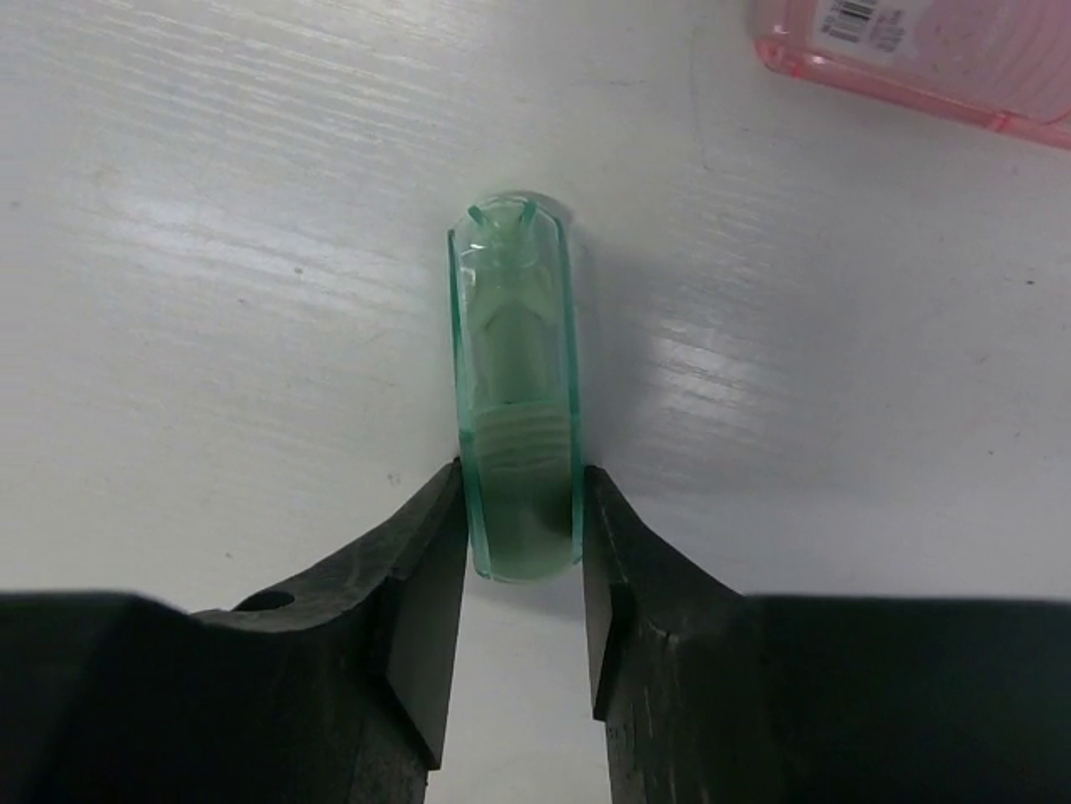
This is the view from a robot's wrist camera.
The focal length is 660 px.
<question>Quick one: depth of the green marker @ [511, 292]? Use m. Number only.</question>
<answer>0.112</answer>
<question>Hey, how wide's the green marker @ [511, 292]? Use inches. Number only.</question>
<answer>0.9</answer>
